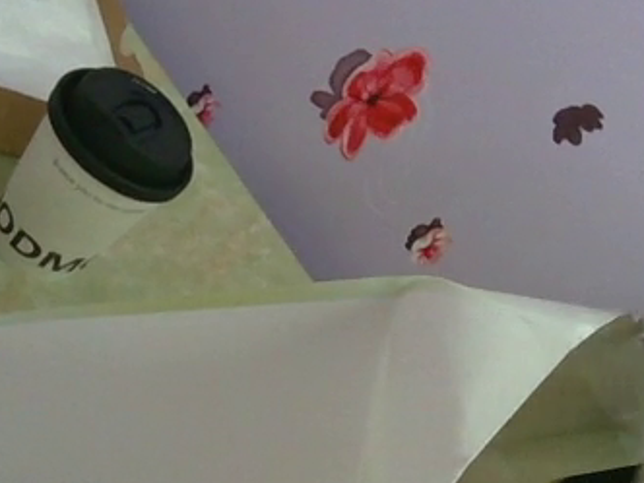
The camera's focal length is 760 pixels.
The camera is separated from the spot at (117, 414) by 154 mm.
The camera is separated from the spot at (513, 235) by 662 mm.
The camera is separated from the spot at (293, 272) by 692 mm.
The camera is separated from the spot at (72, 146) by 410 mm.
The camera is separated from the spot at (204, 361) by 145 mm.
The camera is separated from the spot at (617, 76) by 605 mm.
